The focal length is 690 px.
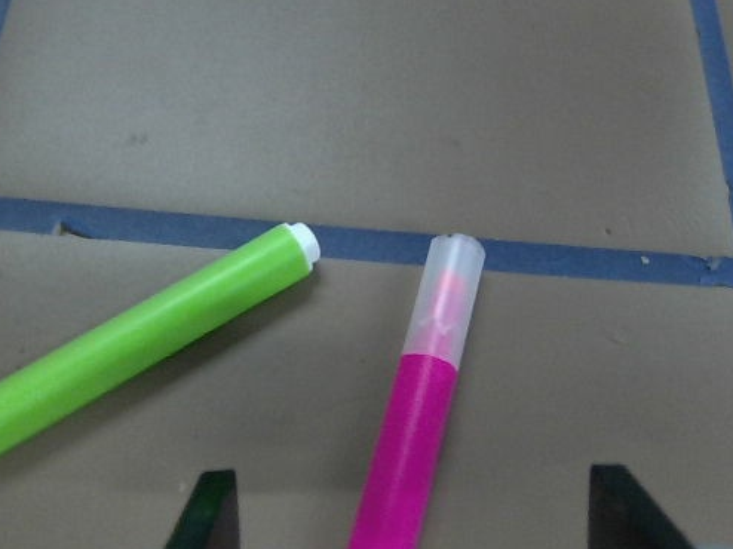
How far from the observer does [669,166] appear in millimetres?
220

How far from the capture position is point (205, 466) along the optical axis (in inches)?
6.85

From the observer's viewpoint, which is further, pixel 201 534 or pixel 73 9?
pixel 73 9

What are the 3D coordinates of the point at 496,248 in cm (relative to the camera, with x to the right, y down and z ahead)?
(3.8, -0.8, 20.4)

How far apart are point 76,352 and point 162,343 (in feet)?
0.066

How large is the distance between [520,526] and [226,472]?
0.078 metres

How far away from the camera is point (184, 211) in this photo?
0.197m

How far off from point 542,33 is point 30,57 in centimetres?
16.6

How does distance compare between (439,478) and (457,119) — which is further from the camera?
(457,119)

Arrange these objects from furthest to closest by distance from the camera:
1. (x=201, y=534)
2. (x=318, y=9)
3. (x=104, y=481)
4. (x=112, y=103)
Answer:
(x=318, y=9), (x=112, y=103), (x=104, y=481), (x=201, y=534)

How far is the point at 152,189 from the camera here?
198mm

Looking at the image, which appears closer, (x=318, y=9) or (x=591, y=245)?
(x=591, y=245)

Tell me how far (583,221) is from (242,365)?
0.110m

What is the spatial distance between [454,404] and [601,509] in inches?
1.99

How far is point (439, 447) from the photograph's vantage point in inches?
7.18

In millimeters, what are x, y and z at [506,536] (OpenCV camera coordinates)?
(35, 66, 177)

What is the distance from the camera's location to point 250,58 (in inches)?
8.57

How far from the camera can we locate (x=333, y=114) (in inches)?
8.41

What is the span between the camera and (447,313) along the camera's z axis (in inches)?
7.21

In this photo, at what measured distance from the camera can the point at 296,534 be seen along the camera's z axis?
0.171m

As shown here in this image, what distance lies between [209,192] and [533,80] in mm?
111

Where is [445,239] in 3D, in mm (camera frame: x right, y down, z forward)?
(22, -10, 190)

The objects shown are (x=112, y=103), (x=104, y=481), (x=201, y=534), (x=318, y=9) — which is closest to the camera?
(x=201, y=534)
